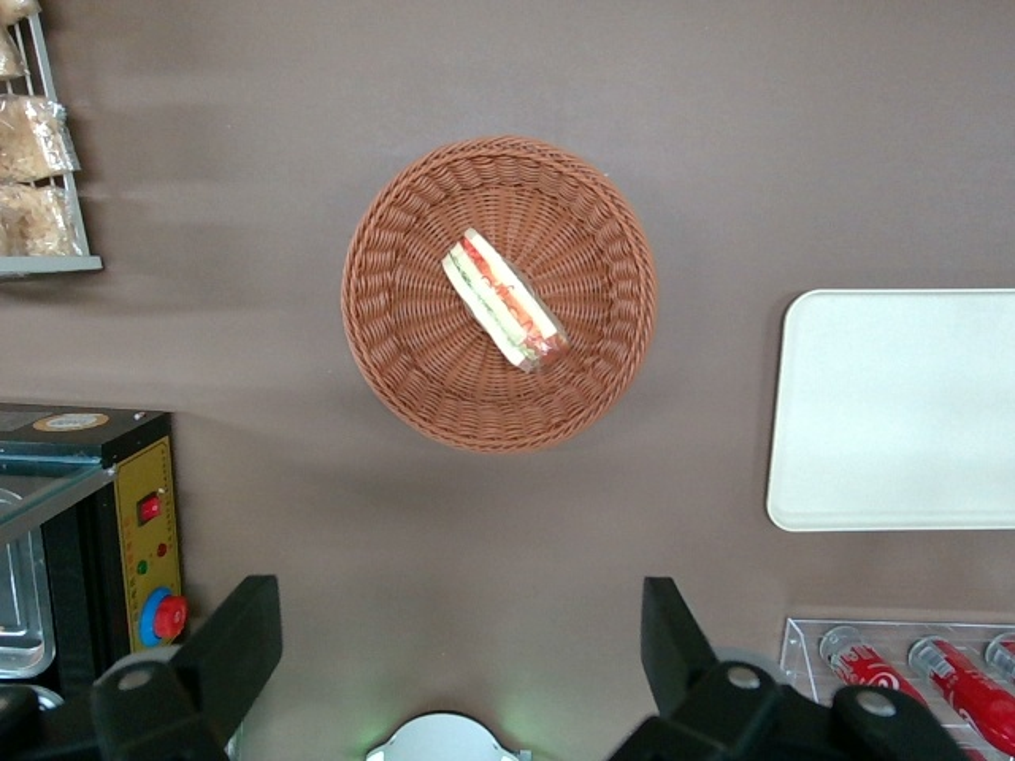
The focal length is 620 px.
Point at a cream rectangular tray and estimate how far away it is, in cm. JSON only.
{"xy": [896, 414], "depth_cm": 65.3}
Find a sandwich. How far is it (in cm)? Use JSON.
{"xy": [505, 300], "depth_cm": 52.4}
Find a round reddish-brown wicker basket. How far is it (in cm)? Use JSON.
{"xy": [397, 349], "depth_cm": 61.4}
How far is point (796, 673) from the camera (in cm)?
72.0
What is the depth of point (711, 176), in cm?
59.7
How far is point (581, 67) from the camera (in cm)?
57.4
